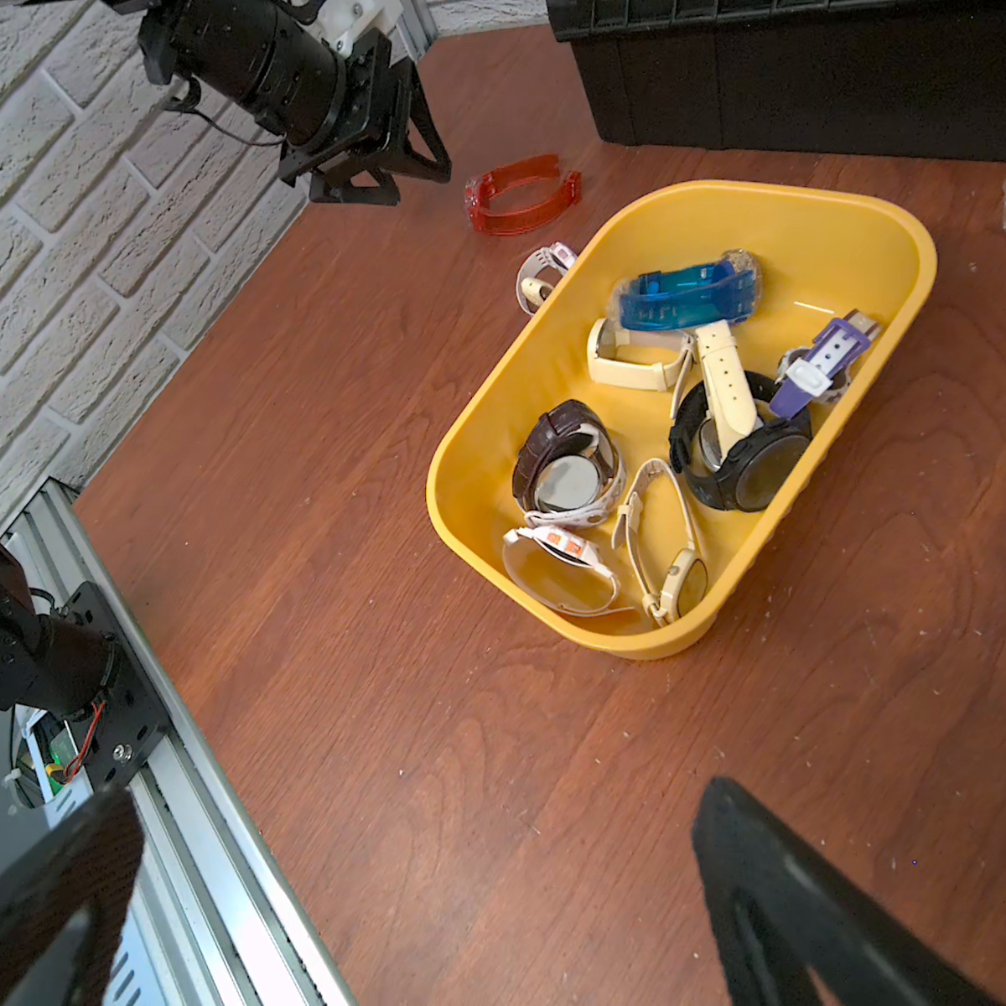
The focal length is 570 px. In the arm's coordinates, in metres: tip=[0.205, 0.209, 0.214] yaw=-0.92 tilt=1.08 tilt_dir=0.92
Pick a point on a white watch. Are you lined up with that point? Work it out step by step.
White watch: pixel (538, 261)
Where the gripper would land, going straight down: (631, 852)
Error right in the image ≈ -0.003 m
Error up in the image ≈ 0.364 m
Image right, in the arm's axes = (cos(yaw), sin(yaw)) = (cos(-0.92), sin(-0.92)) = (0.606, -0.796)
Image up, in the arm's axes = (-sin(yaw), cos(yaw)) = (0.796, 0.606)
Move = error right × image right + error up × image up = -0.003 × (0.606, -0.796) + 0.364 × (0.796, 0.606) = (0.288, 0.223) m
Target = tip + move = (0.205, 0.209) + (0.288, 0.223) = (0.493, 0.432) m
Length of the move = √(0.288² + 0.223²) = 0.364 m
Lined up (within 0.02 m)? 0.364 ≥ 0.02, so no
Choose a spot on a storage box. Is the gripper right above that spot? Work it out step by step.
Storage box: pixel (776, 194)
Where the gripper would land, going straight down: (631, 852)
Error right in the image ≈ 0.133 m
Error up in the image ≈ 0.275 m
Image right, in the arm's axes = (cos(yaw), sin(yaw)) = (cos(-0.92), sin(-0.92)) = (0.606, -0.796)
Image up, in the arm's axes = (-sin(yaw), cos(yaw)) = (0.796, 0.606)
Move = error right × image right + error up × image up = 0.133 × (0.606, -0.796) + 0.275 × (0.796, 0.606) = (0.299, 0.061) m
Target = tip + move = (0.205, 0.209) + (0.299, 0.061) = (0.504, 0.270) m
Length of the move = √(0.299² + 0.061²) = 0.305 m
Lined up (within 0.02 m)? 0.305 ≥ 0.02, so no
